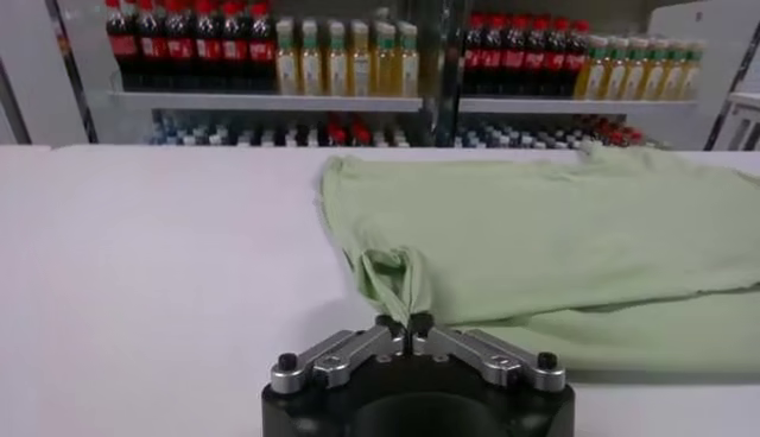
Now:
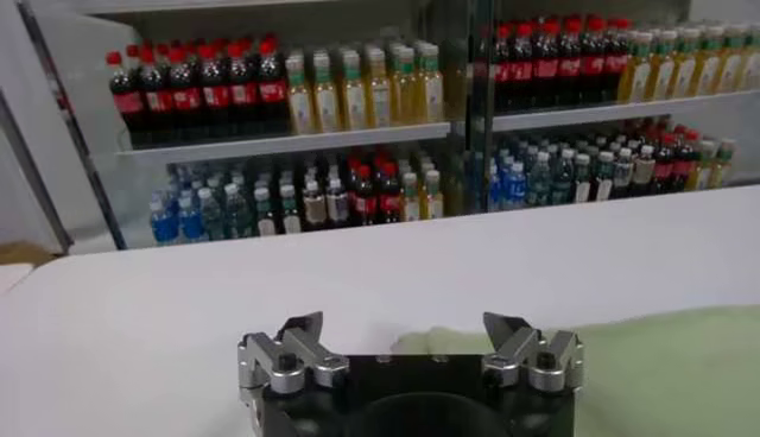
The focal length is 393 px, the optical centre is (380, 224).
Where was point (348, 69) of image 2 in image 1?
[333, 38]
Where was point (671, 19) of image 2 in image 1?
[632, 31]
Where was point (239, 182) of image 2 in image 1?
[223, 134]
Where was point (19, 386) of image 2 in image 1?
[56, 208]
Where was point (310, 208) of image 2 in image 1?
hidden
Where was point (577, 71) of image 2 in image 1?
[540, 65]
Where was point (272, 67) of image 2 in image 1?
[263, 28]
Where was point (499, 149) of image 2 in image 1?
[467, 131]
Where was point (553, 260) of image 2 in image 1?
[467, 177]
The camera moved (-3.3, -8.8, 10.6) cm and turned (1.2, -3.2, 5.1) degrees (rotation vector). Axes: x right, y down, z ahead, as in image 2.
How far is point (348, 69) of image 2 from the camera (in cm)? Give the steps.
In image 1: (333, 38)
Lens distortion: small
Corrected for the turn = (333, 38) rotated by (-1.2, 3.2, -5.1) degrees = (340, 53)
Disparity in y = 53 - 69 = -16 px
Pixels from centre = 53 - 224 = -171 px
Depth = (focal length * move down - pixels from centre * move ahead) / disparity = (393 * (-8.8) - (-171) * 10.6) / (-16) = (-3458.4 - (-1812.6)) / (-16) = -1645.8 / (-16) = 102.9 cm
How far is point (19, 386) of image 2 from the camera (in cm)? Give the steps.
In image 1: (56, 208)
Lens distortion: small
Corrected for the turn = (56, 208) rotated by (-1.2, 3.2, -5.1) degrees = (91, 243)
Disparity in y = 243 - 386 = -143 px
Pixels from centre = 243 - 224 = 19 px
Depth = (focal length * move down - pixels from centre * move ahead) / disparity = (393 * (-8.8) - 19 * 10.6) / (-143) = (-3458.4 - 201.4) / (-143) = -3659.8 / (-143) = 25.6 cm
